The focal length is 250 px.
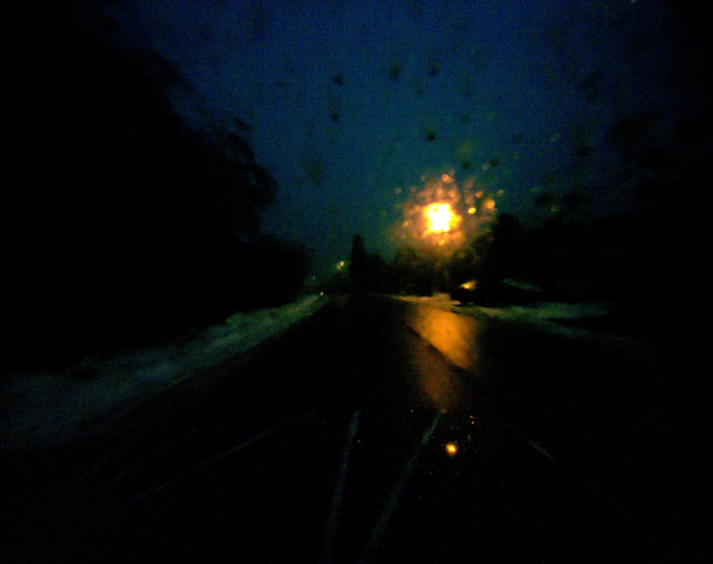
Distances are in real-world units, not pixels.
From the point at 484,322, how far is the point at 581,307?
26.6 ft

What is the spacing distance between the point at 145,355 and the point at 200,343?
4.15 feet

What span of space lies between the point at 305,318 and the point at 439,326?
579 cm

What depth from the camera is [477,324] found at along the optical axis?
9560mm

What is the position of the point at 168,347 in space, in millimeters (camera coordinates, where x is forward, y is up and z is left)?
(6453, -1610, 4874)

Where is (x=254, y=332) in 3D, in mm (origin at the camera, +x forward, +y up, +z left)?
(8455, -1604, 3482)

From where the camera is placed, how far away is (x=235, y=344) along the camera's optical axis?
6852 millimetres

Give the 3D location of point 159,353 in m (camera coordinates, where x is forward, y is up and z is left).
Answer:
(5.77, -1.58, 4.56)

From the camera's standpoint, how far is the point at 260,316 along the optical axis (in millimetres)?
11994

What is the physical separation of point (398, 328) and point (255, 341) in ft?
15.5

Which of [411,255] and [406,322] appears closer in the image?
[406,322]

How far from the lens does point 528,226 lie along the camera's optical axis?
1.10 m

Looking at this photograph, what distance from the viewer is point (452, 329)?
27.6 ft

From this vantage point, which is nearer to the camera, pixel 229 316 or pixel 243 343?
pixel 243 343

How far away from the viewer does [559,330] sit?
743 cm

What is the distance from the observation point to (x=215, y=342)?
277 inches

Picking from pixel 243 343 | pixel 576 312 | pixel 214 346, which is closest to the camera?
pixel 214 346

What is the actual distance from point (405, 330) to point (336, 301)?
731 inches

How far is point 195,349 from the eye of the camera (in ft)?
20.9

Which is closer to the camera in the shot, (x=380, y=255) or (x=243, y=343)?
(x=243, y=343)

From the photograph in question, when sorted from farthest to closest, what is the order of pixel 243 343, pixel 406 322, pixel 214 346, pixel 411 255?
pixel 411 255 → pixel 406 322 → pixel 243 343 → pixel 214 346

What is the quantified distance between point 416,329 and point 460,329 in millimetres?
1431

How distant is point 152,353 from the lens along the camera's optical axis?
6106mm
